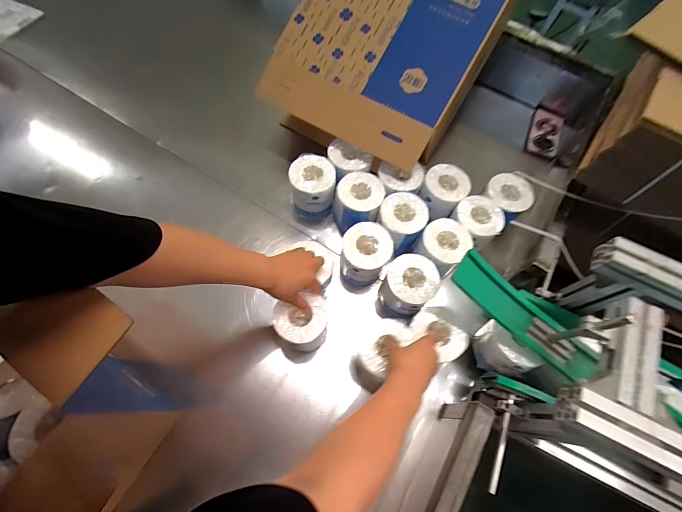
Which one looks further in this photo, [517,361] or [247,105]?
[247,105]

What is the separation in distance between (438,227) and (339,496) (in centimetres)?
52.0

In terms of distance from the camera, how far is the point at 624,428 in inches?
14.59

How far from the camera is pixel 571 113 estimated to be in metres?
0.97

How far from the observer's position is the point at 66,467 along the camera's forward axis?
0.29 meters

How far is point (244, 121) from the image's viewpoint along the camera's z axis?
1115mm

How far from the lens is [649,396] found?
39.0 cm

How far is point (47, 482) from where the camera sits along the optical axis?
0.28 m

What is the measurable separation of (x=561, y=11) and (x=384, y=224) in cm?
199.6

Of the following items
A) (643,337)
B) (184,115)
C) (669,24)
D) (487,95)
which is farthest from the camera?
(184,115)

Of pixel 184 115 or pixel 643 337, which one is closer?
pixel 643 337

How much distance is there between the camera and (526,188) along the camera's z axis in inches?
29.31

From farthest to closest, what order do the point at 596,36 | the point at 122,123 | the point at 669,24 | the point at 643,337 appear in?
the point at 596,36 → the point at 122,123 → the point at 669,24 → the point at 643,337

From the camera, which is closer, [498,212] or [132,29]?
[498,212]

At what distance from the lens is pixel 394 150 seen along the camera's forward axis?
0.71 m

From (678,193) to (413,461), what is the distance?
0.64m

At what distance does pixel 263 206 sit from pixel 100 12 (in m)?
1.08

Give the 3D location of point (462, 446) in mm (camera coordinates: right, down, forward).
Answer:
(178, 278, 487)

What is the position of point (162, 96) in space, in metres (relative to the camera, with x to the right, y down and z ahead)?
(-0.654, -0.586, 1.220)

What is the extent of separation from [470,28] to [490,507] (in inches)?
55.25

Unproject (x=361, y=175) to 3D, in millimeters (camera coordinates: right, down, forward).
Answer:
(44, -175, 721)

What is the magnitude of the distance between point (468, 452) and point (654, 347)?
27.5 cm

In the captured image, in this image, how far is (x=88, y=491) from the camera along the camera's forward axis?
27.4 cm
